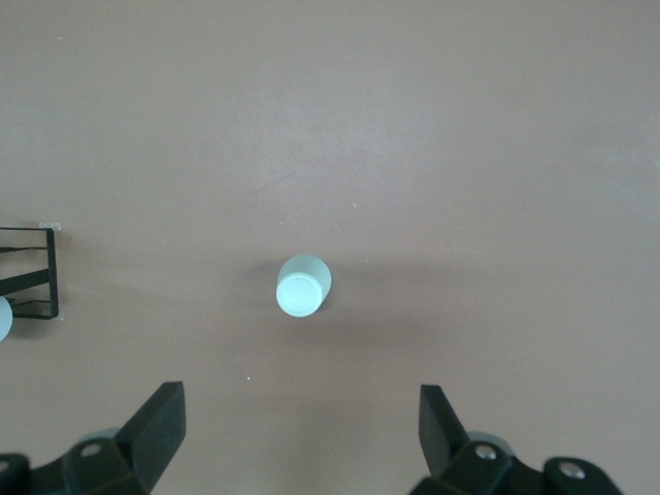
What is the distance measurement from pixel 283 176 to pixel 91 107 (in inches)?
10.96

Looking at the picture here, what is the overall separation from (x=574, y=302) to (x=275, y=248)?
440mm

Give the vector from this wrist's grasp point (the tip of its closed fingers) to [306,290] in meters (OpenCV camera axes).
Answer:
(-0.021, -0.010, 0.323)

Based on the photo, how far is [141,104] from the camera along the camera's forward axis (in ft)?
1.773

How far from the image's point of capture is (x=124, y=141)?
0.548 m

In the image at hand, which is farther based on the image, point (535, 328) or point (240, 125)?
point (535, 328)

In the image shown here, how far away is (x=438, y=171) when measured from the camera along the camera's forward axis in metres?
0.550

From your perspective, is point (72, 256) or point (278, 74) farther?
point (72, 256)

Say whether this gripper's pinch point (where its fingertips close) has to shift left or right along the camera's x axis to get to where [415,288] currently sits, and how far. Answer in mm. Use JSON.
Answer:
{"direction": "right", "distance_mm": 129}

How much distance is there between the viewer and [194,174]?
55.3 cm

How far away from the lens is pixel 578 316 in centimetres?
57.8

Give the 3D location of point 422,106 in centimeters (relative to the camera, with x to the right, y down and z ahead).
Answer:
(12.1, -19.2, 53.8)

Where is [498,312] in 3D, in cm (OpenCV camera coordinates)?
(24.1, 9.3, 57.8)

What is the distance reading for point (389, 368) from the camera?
59.2 cm

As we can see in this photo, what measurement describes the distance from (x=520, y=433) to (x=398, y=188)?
16.48 inches

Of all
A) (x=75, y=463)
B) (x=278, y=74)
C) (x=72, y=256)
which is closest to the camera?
(x=75, y=463)

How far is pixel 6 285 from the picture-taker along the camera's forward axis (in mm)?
490

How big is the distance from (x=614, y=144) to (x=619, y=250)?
148mm

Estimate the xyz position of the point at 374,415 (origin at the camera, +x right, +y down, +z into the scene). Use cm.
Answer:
(6.4, 25.2, 60.3)

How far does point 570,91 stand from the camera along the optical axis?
533 millimetres

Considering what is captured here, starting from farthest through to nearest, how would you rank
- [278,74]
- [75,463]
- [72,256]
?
[72,256] → [278,74] → [75,463]

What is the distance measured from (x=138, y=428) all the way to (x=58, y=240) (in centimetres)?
56.7

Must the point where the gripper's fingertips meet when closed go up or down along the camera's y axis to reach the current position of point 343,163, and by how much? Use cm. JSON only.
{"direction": "up", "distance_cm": 17.8}

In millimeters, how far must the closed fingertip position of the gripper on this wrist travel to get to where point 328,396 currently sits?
464

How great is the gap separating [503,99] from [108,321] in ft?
2.108

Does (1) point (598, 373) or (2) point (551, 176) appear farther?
(1) point (598, 373)

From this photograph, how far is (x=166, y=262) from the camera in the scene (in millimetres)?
571
